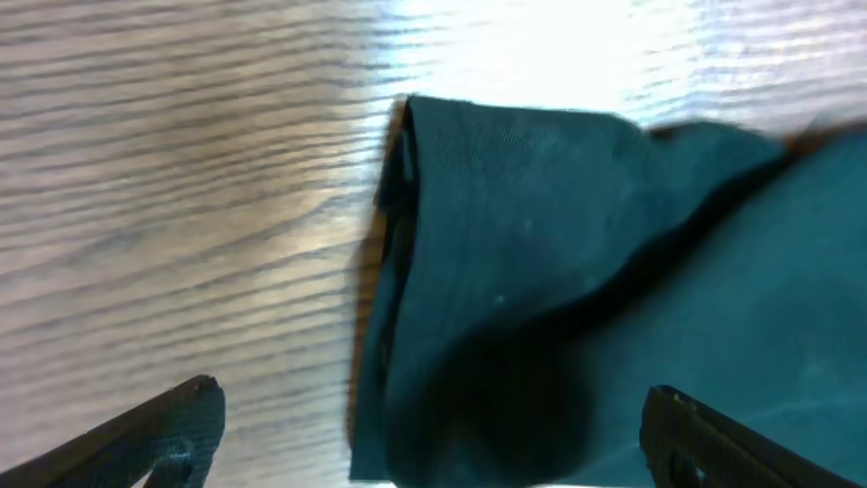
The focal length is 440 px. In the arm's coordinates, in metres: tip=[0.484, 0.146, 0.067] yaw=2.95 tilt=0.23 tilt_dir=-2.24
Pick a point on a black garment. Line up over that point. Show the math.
Black garment: at (591, 279)
Where the gripper would land: (412, 294)
Offset right in the image ~ 0.069 m
Offset up in the image ~ 0.002 m
Image right, in the arm's axes = (cos(yaw), sin(yaw)) = (cos(2.95), sin(2.95)) = (-0.982, 0.190)
Image up, in the arm's axes = (-sin(yaw), cos(yaw)) = (-0.190, -0.982)
Move = offset right * image right + offset up * image up = 0.069 * (-0.982, 0.190) + 0.002 * (-0.190, -0.982) = (-0.068, 0.011) m
Target = tip + move = (0.484, 0.146) + (-0.068, 0.011) = (0.416, 0.157) m
Distance to move = sqrt((-0.068)**2 + 0.011**2) = 0.069 m
Lined up before moving (within 0.02 m)? 0.069 >= 0.02, so no
